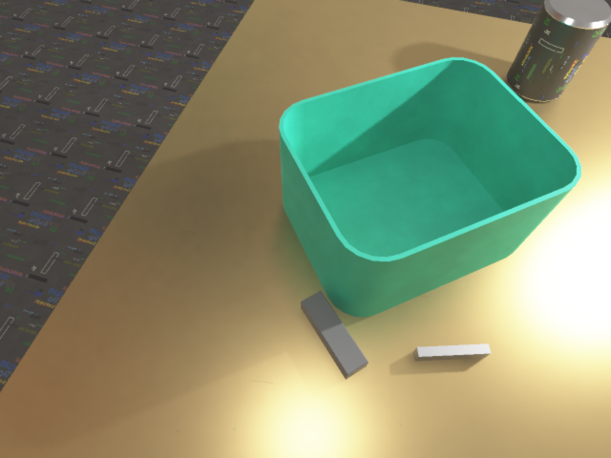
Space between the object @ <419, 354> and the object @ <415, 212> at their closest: 4.4 centimetres
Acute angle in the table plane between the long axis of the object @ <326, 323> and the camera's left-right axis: 59 degrees
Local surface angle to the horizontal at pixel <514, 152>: 90 degrees
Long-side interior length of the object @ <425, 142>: 21.2 centimetres
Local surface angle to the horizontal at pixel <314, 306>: 0 degrees
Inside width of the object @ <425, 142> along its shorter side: 16.8 centimetres
